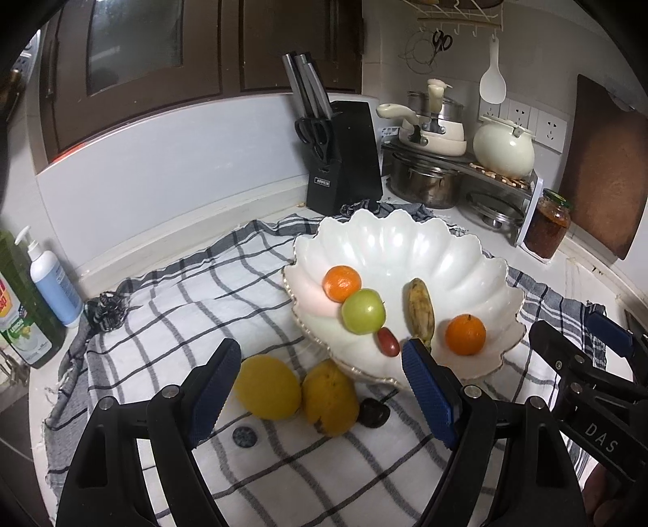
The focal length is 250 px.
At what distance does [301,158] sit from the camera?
1.648 feet

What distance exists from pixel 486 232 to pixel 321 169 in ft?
1.313

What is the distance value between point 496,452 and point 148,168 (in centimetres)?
59.5

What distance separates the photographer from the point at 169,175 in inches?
13.42

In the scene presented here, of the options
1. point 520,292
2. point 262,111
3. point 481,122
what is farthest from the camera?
point 481,122

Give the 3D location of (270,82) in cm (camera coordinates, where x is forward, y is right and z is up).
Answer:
(41.0, -10.9, 41.5)

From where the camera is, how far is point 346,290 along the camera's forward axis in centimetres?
28.6

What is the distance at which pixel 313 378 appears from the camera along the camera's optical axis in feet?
0.679

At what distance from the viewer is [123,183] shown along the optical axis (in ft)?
0.948

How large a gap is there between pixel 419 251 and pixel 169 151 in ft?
1.429

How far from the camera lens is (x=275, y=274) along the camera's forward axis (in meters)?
0.361

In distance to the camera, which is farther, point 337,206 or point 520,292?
point 337,206

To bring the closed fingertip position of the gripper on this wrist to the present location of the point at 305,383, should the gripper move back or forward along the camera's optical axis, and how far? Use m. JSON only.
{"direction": "forward", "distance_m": 0.074}

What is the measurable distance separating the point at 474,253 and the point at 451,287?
6.2 cm

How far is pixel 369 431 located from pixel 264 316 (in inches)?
7.10

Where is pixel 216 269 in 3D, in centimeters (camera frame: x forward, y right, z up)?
(35.9, -16.1, 0.9)

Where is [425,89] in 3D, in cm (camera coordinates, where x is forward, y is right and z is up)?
(50.0, 28.4, 50.8)

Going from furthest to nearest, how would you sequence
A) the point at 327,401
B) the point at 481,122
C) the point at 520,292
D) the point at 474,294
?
the point at 481,122 → the point at 474,294 → the point at 520,292 → the point at 327,401

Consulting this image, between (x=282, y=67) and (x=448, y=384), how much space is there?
608 mm

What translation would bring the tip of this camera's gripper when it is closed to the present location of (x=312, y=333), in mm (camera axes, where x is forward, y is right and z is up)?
(74, -7, -14)

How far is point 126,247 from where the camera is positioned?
0.339 m

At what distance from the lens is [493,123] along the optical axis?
36.8 cm

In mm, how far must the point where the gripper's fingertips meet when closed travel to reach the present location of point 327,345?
72

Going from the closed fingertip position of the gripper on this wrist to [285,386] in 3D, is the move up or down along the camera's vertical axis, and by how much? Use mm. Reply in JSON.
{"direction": "down", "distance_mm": 56}

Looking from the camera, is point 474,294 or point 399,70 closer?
point 474,294

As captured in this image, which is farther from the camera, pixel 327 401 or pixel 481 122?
pixel 481 122

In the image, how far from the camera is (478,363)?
19.4 centimetres
